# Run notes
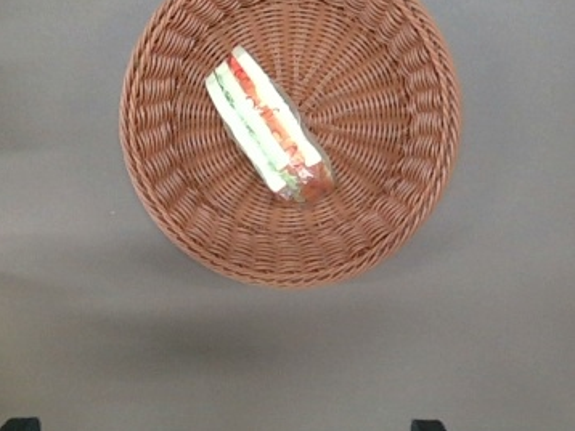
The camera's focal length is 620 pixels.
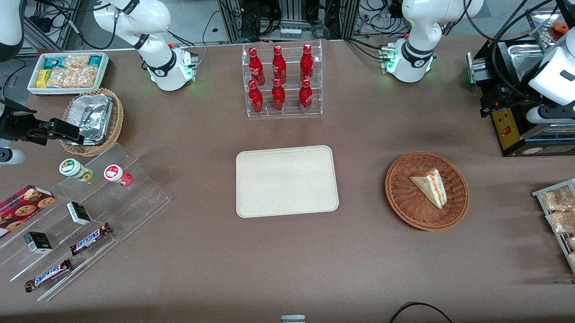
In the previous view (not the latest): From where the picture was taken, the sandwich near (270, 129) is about 49.3 centimetres away.
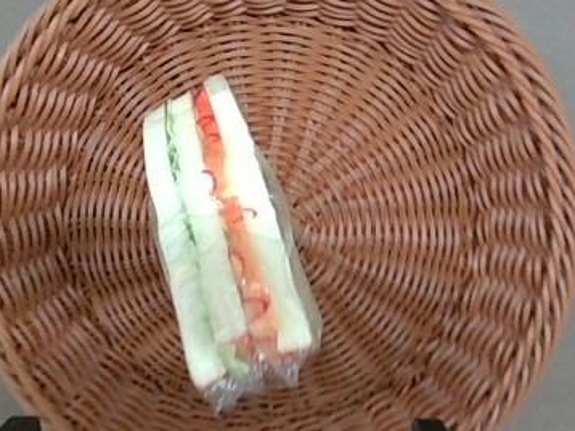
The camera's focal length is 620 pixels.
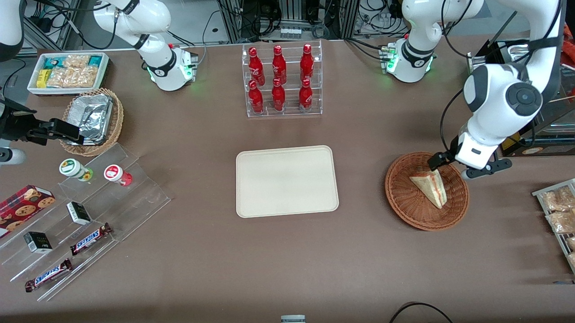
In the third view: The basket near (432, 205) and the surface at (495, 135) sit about 4.8 centimetres from each other.
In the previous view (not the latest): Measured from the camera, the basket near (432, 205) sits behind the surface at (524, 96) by 4.9 centimetres.
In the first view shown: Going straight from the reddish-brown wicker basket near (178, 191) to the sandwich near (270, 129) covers 13.3 centimetres.
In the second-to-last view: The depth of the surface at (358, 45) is 32.6 centimetres.
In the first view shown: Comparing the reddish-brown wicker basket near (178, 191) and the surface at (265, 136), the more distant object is the reddish-brown wicker basket near (178, 191).
